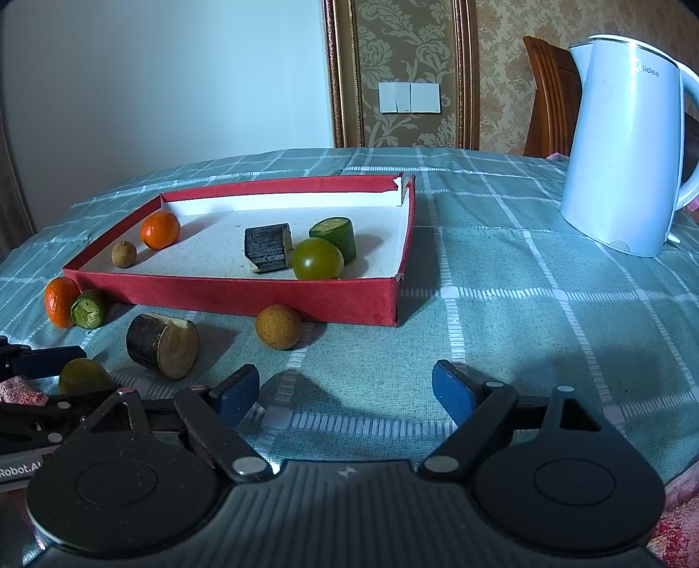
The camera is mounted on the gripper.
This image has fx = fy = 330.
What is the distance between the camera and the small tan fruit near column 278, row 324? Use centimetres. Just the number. 17.4
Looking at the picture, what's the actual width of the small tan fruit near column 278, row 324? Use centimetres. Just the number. 2.6
